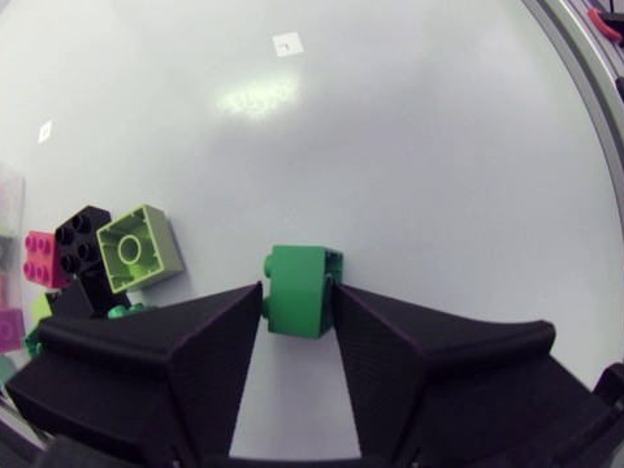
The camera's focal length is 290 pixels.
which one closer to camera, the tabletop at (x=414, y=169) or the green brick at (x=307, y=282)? green brick
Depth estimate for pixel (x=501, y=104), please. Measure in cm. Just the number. 13.9
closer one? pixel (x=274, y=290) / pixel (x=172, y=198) pixel (x=274, y=290)
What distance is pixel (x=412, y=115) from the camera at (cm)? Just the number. 13.9
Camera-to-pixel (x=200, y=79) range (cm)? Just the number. 14.5
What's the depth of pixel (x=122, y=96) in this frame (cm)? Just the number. 14.6
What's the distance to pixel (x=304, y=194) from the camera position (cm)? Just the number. 13.6
